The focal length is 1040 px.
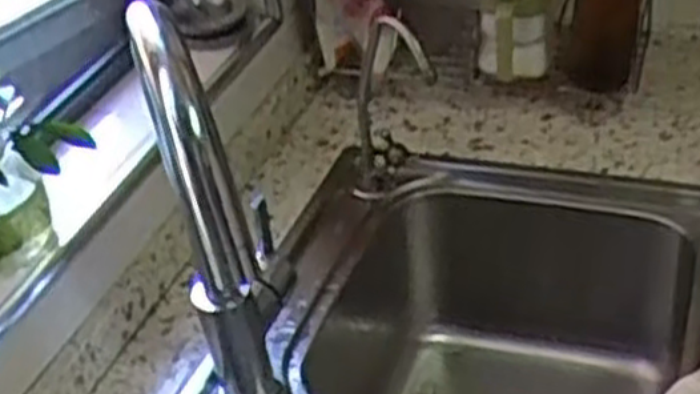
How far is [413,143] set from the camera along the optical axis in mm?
1073

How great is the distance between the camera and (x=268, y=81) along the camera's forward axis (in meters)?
1.076

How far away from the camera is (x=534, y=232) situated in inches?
39.69

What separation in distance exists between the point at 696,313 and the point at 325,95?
451mm

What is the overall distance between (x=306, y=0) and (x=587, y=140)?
0.320 metres

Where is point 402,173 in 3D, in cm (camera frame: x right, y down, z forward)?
(5.2, -2.3, 102.1)

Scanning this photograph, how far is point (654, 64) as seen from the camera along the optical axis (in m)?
1.104

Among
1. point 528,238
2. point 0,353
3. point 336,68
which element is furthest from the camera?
point 336,68

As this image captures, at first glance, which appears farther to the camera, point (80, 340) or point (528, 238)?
point (528, 238)

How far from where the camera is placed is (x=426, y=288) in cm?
105.8

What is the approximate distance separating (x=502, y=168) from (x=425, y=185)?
7.7 centimetres

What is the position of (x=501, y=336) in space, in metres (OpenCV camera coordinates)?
(0.157, 0.145, 1.069)

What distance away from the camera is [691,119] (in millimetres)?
1049

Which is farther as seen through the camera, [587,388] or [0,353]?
[587,388]

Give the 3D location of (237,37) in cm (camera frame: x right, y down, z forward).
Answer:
(-10.9, -15.6, 104.1)

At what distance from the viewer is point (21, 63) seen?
998 mm

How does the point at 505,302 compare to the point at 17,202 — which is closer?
the point at 17,202

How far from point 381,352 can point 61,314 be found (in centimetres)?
38.6

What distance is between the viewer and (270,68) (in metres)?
1.084

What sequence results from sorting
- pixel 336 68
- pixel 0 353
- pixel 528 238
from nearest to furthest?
pixel 0 353
pixel 528 238
pixel 336 68

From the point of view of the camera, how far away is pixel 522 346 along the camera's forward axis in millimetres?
1062

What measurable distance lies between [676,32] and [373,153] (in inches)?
14.65

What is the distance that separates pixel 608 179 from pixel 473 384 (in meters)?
0.255
